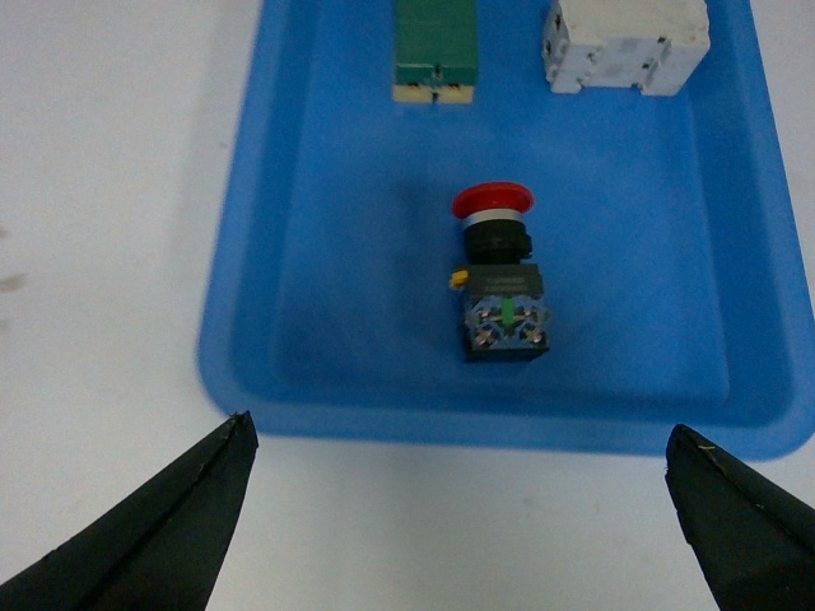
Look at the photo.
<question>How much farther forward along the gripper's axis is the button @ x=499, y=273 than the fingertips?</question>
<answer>about 12.2 cm</answer>
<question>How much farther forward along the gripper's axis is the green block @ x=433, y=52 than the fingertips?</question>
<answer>about 22.2 cm</answer>
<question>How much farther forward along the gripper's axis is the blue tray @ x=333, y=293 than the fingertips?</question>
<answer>about 14.6 cm</answer>
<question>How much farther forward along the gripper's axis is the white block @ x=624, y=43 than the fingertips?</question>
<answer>about 22.2 cm</answer>
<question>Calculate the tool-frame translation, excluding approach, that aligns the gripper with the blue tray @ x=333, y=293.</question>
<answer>left 4.5 cm / down 4.8 cm</answer>
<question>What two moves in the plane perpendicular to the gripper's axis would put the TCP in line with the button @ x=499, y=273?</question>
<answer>right 3.1 cm / down 2.6 cm</answer>
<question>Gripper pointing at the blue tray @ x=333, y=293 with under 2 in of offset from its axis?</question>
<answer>no</answer>
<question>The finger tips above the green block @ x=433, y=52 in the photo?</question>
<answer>no</answer>
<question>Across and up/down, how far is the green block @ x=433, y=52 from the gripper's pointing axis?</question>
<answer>right 0.6 cm / up 5.5 cm</answer>
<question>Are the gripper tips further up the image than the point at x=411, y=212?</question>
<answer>no</answer>
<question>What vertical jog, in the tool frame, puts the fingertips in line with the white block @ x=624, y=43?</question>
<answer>up 5.9 cm</answer>
